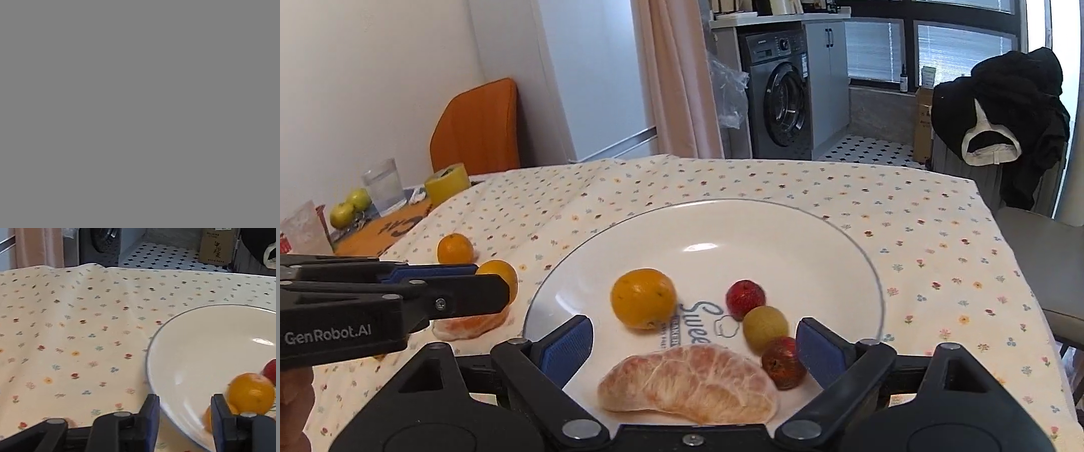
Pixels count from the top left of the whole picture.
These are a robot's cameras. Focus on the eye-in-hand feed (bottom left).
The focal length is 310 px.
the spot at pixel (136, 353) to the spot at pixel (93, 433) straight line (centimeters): 21.4
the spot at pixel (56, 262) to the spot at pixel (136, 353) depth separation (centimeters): 96.4
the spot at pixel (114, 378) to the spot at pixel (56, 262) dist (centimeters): 111.0
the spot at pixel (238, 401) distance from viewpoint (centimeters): 21.8
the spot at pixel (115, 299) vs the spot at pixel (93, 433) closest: spot at pixel (93, 433)
